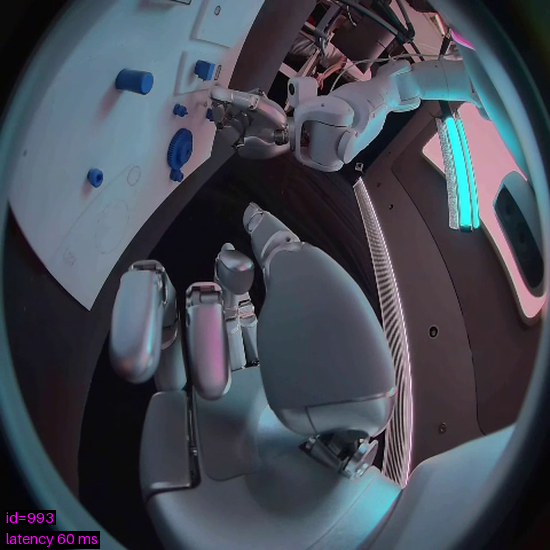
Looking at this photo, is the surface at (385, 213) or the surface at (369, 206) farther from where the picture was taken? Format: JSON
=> {"value": "surface at (369, 206)"}
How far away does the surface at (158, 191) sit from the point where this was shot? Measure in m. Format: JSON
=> {"value_m": 0.22}
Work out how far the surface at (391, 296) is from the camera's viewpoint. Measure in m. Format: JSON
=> {"value_m": 1.27}
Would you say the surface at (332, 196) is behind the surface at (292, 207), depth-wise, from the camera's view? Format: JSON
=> {"value": true}
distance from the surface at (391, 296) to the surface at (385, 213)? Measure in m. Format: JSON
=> {"value_m": 0.99}
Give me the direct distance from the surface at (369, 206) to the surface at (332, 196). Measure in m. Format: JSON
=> {"value_m": 0.86}
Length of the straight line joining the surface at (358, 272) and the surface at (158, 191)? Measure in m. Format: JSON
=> {"value_m": 1.42}
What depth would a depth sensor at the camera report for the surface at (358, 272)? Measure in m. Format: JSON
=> {"value_m": 1.24}
